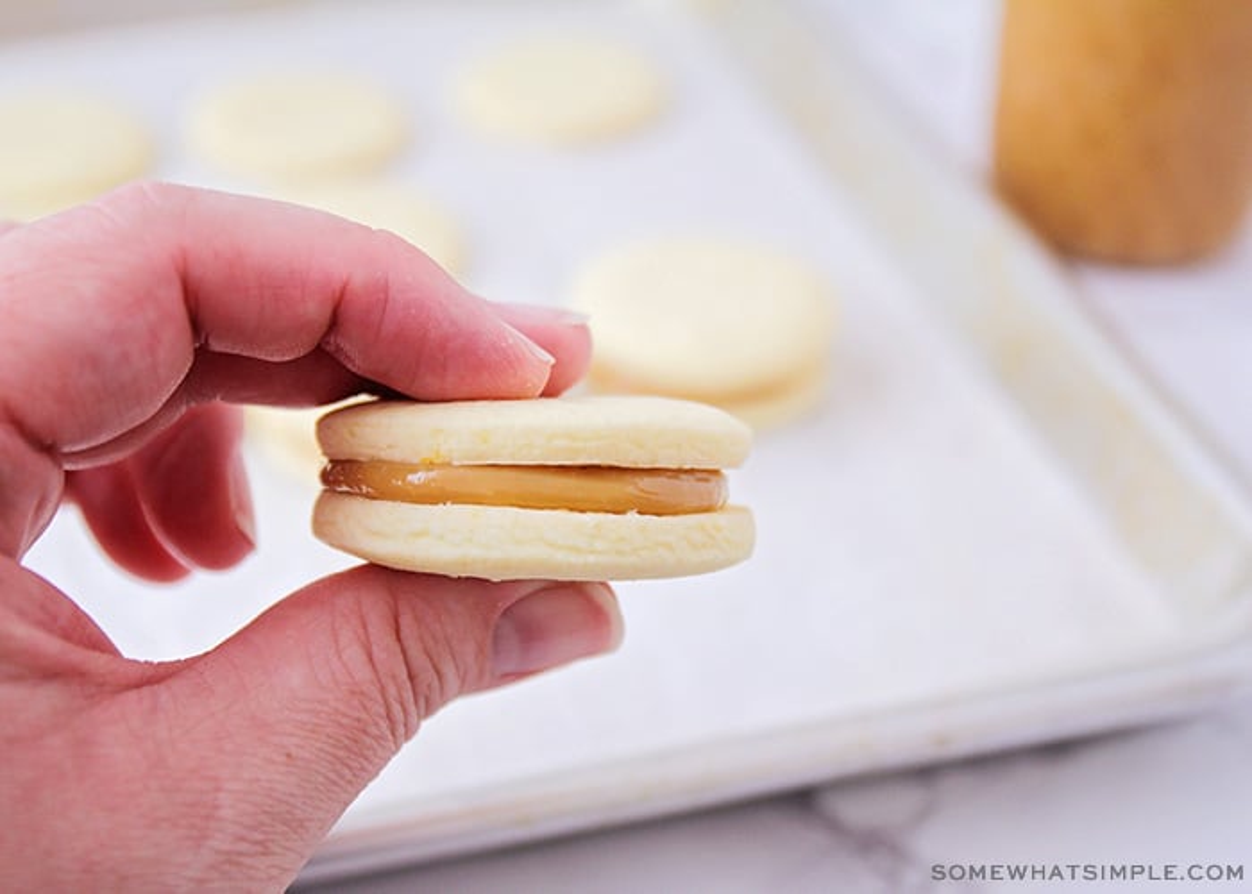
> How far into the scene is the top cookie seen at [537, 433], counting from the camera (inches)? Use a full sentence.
Looking through the camera, the top cookie seen at [537, 433] is about 11.5in away.
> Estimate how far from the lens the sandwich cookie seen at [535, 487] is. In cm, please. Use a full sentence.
Relative to the camera, the sandwich cookie seen at [535, 487] sits at a depth of 29.4cm.
